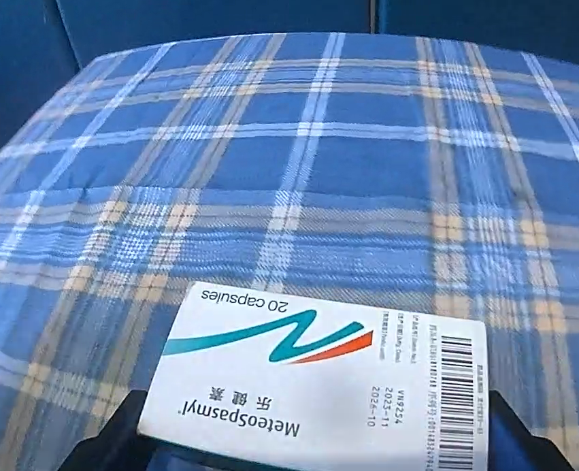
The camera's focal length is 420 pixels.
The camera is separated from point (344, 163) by 18.5 centimetres.
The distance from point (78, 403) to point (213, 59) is 25.1 centimetres.
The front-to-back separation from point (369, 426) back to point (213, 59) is 19.9 centimetres.
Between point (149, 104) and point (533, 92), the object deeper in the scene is point (149, 104).
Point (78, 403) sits 12.3 centimetres from the camera.
